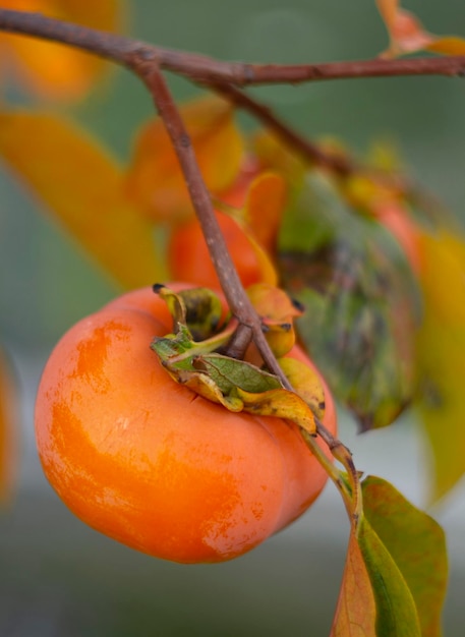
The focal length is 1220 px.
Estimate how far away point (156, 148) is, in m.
0.436
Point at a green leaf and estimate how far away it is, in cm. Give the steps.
Pixel: (351, 301)
Edge pixels: (310, 173), (390, 423)
Apparent span = sqrt((390 - 310)^2 + (423 - 173)^2) = 262 px
True span: about 8.6 cm
Depth = focal length * true span / apparent span = 1220 * 8.6 / 262 = 40.0 cm
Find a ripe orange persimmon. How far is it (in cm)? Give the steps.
Pixel: (164, 445)
Edge pixels: (48, 363), (280, 528)
Apparent span = sqrt((280 - 48)^2 + (528 - 363)^2) = 285 px
True span: about 6.7 cm
Depth = focal length * true span / apparent span = 1220 * 6.7 / 285 = 28.7 cm
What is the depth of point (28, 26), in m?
0.340
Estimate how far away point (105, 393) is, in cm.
28.6
